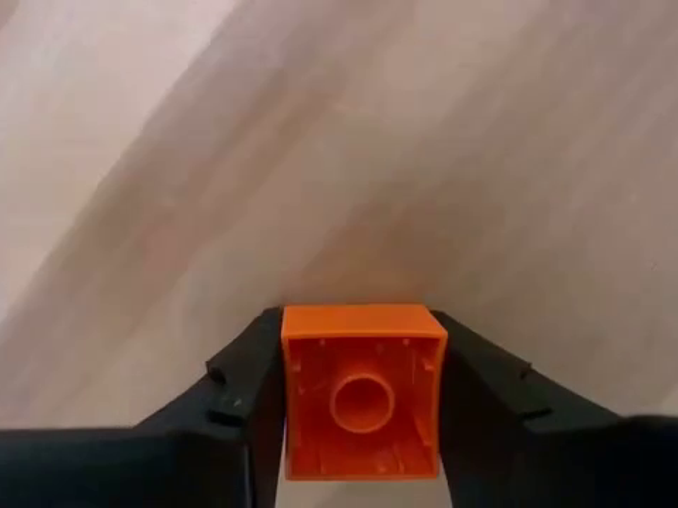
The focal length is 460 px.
Distance of the orange block at [360, 391] from the lens? (in mm) -> 90 millimeters
How far into the scene is the point at [89, 225], counting from the camera? (in mm) -> 102 millimeters
closest to cam between the point at [185, 230] and the point at [257, 356]? -> the point at [257, 356]
How far from the camera would you say the point at [249, 38] is? (in mm) -> 95 millimeters
